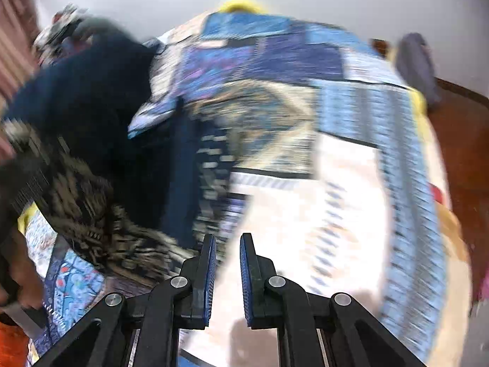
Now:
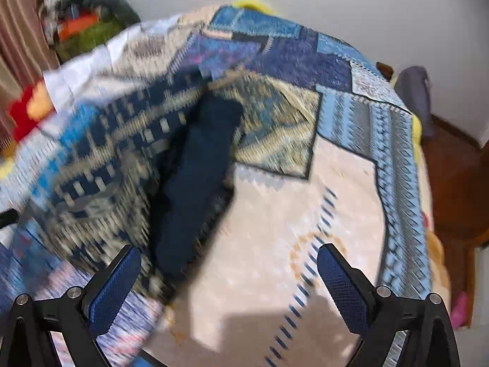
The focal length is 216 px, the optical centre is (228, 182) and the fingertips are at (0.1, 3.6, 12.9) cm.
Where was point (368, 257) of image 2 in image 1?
[377, 244]
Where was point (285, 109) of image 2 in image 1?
[283, 110]
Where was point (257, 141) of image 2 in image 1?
[260, 148]
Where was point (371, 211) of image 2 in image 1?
[377, 198]
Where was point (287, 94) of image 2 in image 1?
[283, 95]
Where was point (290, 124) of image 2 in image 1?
[289, 125]
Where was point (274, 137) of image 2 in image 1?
[276, 141]
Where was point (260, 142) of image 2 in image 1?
[263, 148]
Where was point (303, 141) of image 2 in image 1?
[304, 139]
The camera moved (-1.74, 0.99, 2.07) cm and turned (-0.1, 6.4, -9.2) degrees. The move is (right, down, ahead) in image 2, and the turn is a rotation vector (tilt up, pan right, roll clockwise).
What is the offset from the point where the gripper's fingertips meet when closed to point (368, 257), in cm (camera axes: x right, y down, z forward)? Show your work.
In image 1: (377, 244)
Lens distortion: large, but it mostly cancels out here
With the camera's turn undone = (377, 244) rotated by (0.1, -6.4, 9.2) degrees = (333, 259)
Shift in x = 333 - 368 = -35 px
Pixels from centre = 333 - 228 = 105 px
Depth = (focal length × move right - pixels from centre × move ahead) / shift = (216 × (-1.74) - 105 × 2.07) / (-35) = (-375.84 - 217.35) / (-35) = -593.19 / (-35) = 16.9 cm
Right of the camera ≈ 13.7 cm
Down from the camera ≈ 7.4 cm
From the fingertips = (right, down, depth) - fingertips = (13.7, 7.4, 16.9) - (0.1, 3.6, 12.9) = (13.6, 3.8, 4.0) cm
Would the fingertips close on that exact spot? no
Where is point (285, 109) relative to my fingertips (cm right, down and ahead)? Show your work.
In image 1: (283, 110)
Lens distortion: small
With the camera's turn undone = (283, 110) rotated by (0.1, -6.4, 9.2) degrees = (269, 119)
Shift in x = 269 - 285 = -16 px
Pixels from centre = 269 - 228 = 41 px
Depth = (focal length × move right - pixels from centre × move ahead) / shift = (216 × (-1.74) - 41 × 2.07) / (-16) = (-375.84 - 84.87) / (-16) = -460.71 / (-16) = 28.8 cm
Right of the camera ≈ 8.2 cm
Down from the camera ≈ -10.4 cm
From the fingertips = (right, down, depth) - fingertips = (8.2, -10.4, 28.8) - (0.1, 3.6, 12.9) = (8.1, -14.0, 15.9) cm
Would the fingertips close on that exact spot? no
